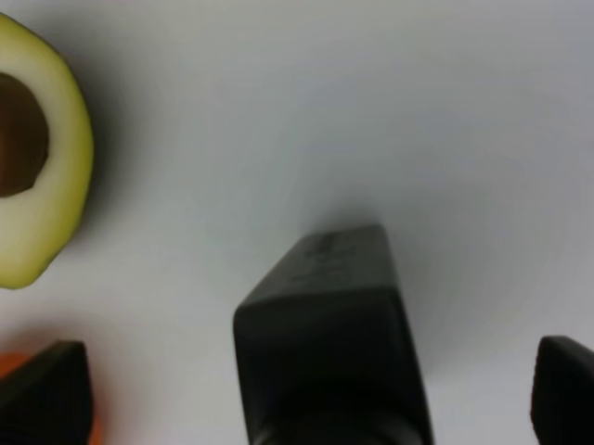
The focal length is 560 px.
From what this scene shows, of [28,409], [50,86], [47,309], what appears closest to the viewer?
[28,409]

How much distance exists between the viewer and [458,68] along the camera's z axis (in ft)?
0.645

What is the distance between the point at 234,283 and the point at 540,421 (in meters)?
0.123

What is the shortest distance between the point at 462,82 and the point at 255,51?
0.074 m

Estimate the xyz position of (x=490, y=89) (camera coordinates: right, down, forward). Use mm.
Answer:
(67, -48, 196)

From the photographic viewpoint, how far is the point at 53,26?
0.692ft

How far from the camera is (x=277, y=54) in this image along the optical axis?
0.203 meters

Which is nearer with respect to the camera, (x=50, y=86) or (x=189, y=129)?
(x=50, y=86)

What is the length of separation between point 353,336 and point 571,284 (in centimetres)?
13.2

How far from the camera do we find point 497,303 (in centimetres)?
20.3

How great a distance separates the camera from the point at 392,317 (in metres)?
0.101

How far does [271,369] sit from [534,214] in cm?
13.4

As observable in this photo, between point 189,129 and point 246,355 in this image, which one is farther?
point 189,129

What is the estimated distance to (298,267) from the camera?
5.51 inches

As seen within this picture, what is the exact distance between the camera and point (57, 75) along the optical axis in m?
0.182

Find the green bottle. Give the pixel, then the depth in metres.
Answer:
(326, 334), 0.101 metres

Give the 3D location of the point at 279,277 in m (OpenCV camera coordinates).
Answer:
(-0.004, 0.012, 0.131)

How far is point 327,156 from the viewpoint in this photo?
0.205 meters
